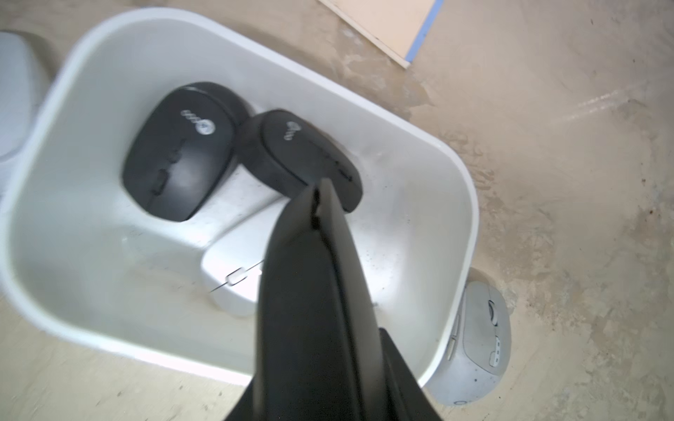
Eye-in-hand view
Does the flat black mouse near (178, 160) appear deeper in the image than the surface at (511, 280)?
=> no
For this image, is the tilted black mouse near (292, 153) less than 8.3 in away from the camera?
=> yes
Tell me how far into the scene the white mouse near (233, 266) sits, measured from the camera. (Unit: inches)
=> 6.6 in
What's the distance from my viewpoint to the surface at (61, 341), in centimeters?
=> 16.7 cm
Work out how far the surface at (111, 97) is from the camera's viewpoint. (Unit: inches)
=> 5.5 in
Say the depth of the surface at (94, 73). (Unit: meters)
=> 0.126 m
